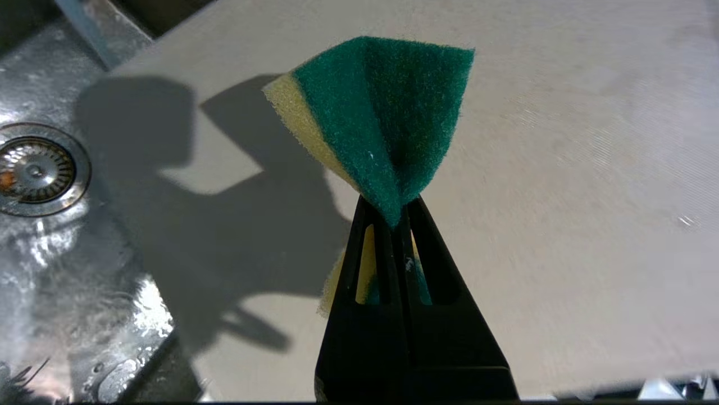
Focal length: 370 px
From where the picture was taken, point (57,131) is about 44.4 centimeters away.
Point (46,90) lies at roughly 44.0 centimeters from the camera.
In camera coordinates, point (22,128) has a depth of 43.0 centimeters.
